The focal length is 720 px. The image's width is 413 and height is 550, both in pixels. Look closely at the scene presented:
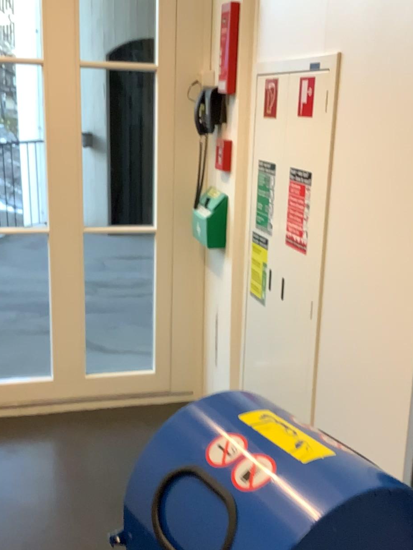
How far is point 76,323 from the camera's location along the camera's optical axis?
3.63 metres

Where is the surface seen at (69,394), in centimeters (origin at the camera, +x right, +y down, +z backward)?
(-70, 62, -370)

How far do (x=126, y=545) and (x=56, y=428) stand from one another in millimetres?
2394

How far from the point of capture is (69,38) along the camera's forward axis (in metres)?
3.35

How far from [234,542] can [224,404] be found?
28 cm

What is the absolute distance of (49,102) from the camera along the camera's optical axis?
132 inches

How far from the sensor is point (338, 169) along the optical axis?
89.4 inches

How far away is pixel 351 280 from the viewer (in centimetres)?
220

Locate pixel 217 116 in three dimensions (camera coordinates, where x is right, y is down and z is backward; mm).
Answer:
(50, -719, -3271)

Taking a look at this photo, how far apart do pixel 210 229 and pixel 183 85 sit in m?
0.73

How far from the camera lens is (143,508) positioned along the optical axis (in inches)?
45.5

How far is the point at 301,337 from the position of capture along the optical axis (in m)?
2.59

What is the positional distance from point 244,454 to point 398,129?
3.74ft

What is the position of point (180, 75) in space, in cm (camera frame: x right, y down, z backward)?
(-13, -97, -351)

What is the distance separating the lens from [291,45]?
259 centimetres

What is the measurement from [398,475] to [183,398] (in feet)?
6.43

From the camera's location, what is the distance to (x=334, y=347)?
2.33m
